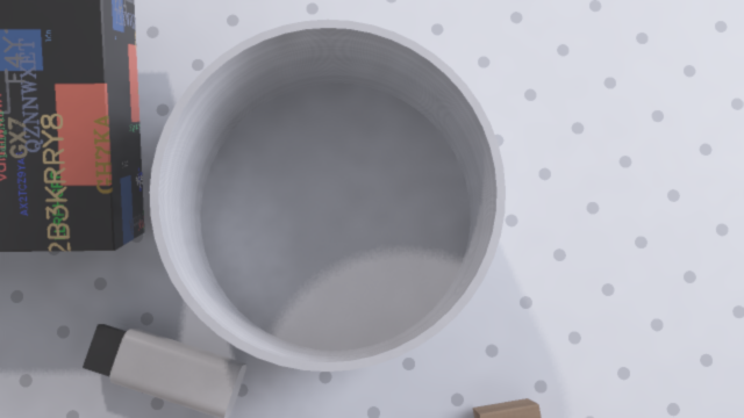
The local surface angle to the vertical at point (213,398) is 89 deg.
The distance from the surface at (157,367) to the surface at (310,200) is 7 cm.
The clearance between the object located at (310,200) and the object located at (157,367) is 1 cm.
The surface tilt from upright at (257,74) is 1 deg.
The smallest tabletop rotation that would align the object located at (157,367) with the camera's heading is 74 deg.
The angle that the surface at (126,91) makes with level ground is 90 deg.
